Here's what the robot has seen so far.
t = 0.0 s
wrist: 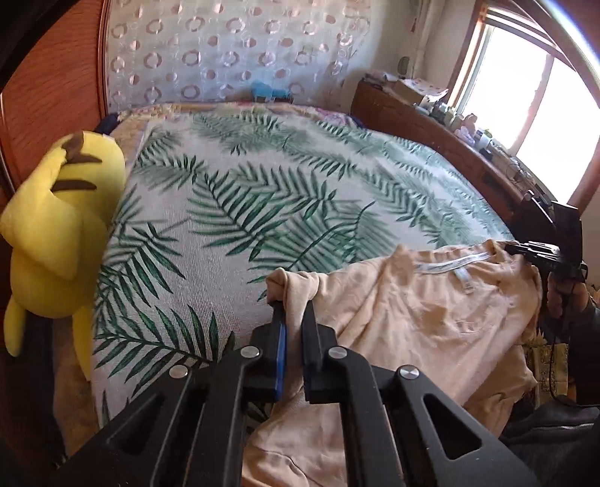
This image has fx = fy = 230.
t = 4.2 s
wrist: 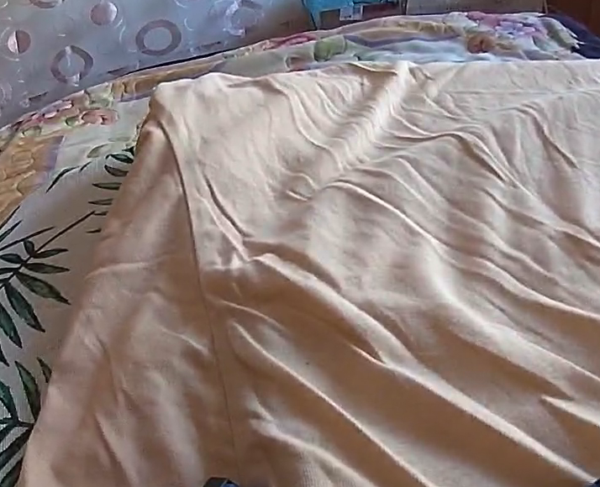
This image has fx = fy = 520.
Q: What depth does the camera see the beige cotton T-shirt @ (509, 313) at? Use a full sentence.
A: Looking through the camera, the beige cotton T-shirt @ (509, 313) is about 13.5 cm away.
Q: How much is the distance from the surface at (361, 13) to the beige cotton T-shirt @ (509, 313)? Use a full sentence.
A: The beige cotton T-shirt @ (509, 313) lies at a distance from the surface at (361, 13) of about 171.3 cm.
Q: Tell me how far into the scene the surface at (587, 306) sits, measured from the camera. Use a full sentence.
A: The z-distance from the camera to the surface at (587, 306) is 13.3 cm.
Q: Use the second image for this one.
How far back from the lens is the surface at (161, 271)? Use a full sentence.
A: The camera is separated from the surface at (161, 271) by 16.4 cm.
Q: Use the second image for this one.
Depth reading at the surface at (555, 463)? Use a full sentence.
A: The distance between the camera and the surface at (555, 463) comes out to 9.7 cm.
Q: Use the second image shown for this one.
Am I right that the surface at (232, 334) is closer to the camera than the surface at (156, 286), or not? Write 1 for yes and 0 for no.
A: 1
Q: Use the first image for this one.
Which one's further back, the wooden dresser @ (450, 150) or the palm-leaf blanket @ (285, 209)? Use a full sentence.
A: Measured from the camera, the farther of the wooden dresser @ (450, 150) and the palm-leaf blanket @ (285, 209) is the wooden dresser.
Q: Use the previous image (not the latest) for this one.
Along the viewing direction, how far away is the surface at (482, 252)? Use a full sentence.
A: The surface at (482, 252) has a depth from the camera of 23.5 cm.
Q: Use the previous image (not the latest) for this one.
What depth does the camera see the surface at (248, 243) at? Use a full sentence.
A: Looking through the camera, the surface at (248, 243) is about 17.7 cm away.
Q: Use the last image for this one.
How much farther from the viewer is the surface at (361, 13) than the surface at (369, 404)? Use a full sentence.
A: From the camera, the surface at (361, 13) is more distant than the surface at (369, 404) by 152.6 cm.
